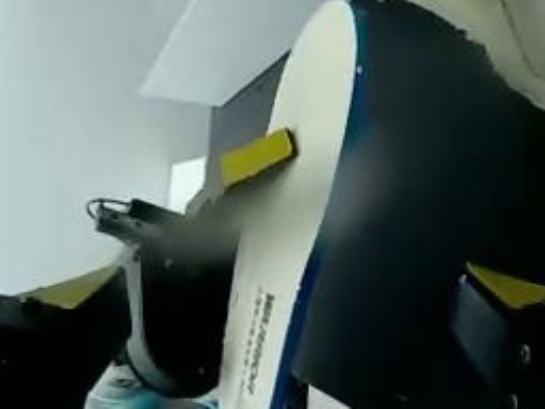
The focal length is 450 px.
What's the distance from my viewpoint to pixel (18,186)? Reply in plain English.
Close to 51.7 inches.
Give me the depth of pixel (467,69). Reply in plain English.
Close to 10.7 inches.
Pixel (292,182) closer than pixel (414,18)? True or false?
true
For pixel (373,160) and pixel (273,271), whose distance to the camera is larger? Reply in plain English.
Pixel (373,160).
